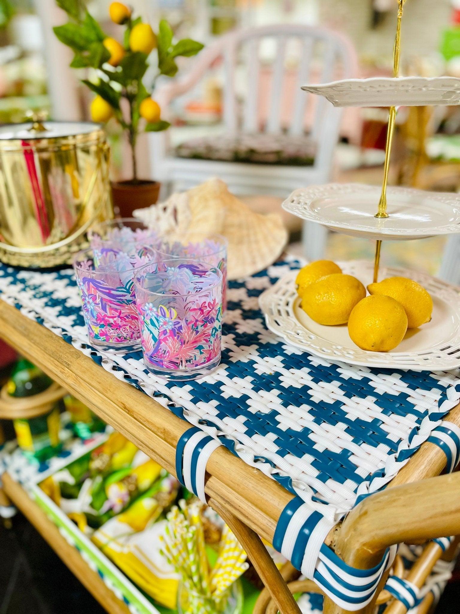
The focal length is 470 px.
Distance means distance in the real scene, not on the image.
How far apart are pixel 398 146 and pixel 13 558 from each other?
13.4 ft

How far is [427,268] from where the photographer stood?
257cm

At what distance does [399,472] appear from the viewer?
0.43m

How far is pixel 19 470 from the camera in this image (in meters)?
1.09

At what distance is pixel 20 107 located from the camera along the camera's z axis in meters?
2.31

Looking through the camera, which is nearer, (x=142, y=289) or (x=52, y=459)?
(x=142, y=289)

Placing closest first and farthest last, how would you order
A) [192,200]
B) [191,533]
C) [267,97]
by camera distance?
[191,533], [192,200], [267,97]

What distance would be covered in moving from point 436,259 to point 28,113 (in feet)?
7.91

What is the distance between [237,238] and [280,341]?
1.04 feet

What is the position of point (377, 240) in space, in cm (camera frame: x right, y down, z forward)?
(20, -9, 63)

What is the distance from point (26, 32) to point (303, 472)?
8.22 feet

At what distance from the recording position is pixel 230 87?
6.58 feet

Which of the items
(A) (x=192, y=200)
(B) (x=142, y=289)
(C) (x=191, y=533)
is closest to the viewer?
(B) (x=142, y=289)

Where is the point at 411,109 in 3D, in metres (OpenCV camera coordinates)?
(1.28, -1.39, 3.31)

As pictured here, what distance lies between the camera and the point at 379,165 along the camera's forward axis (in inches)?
194

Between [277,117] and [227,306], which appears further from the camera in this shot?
[277,117]

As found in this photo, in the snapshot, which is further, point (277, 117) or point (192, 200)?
point (277, 117)

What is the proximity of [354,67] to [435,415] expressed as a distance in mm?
1594

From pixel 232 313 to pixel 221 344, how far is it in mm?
135

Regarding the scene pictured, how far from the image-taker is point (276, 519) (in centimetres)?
40

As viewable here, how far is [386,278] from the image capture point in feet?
2.08

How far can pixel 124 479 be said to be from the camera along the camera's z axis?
1011 millimetres

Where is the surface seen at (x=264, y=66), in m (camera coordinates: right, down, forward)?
(0.38, -2.65, 5.18)
